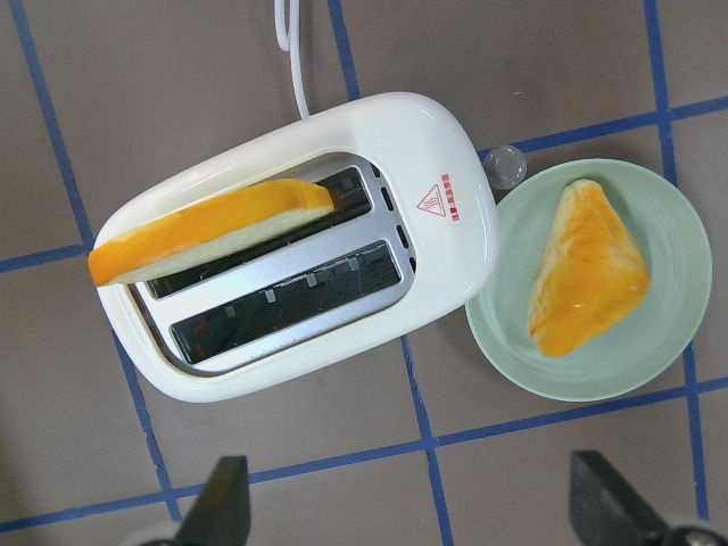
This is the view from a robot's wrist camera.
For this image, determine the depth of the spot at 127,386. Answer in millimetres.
The estimated depth of the spot at 127,386 from the camera is 472 millimetres.
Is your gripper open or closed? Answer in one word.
Open
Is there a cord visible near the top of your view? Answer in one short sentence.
Yes, a white cord is visible there.
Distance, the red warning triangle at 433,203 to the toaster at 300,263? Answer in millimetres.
Taking depth into account, the red warning triangle at 433,203 and the toaster at 300,263 are 78 millimetres apart.
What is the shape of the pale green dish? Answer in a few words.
It is round.
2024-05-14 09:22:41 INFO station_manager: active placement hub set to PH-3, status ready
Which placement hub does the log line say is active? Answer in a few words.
PH-3
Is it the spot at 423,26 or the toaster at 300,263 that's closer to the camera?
Of the spot at 423,26 and the toaster at 300,263, the shallower in depth is the toaster at 300,263.
